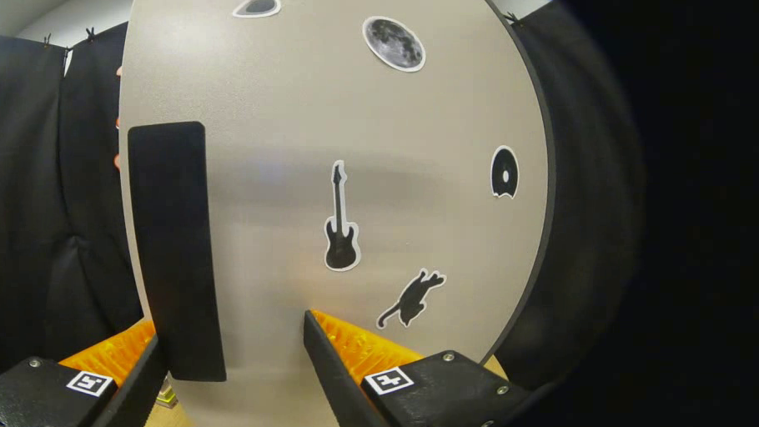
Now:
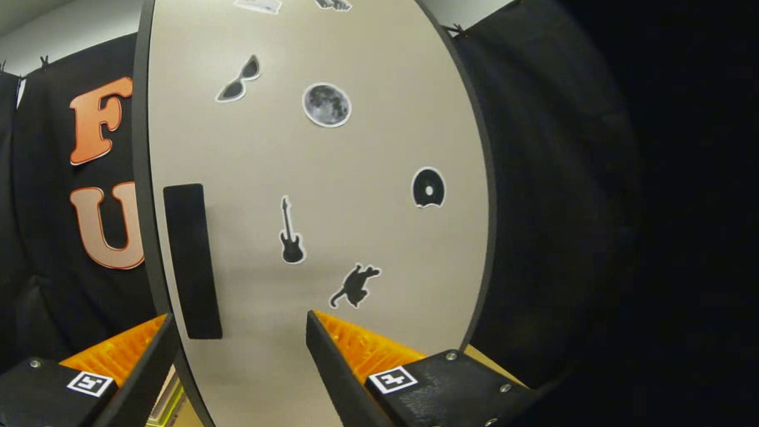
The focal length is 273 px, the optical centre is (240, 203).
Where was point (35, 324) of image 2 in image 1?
[69, 285]
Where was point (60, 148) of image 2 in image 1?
[106, 113]
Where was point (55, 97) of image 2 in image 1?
[102, 65]
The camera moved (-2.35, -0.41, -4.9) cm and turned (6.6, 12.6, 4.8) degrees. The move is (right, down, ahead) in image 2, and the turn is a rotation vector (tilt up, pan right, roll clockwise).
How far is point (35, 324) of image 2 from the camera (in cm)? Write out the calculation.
In image 1: (69, 285)
Lens distortion: too large to triangulate
Depth ≈ 62.4 cm
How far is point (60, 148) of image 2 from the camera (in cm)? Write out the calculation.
In image 1: (106, 113)
Lens distortion: too large to triangulate
Depth ≈ 63.0 cm
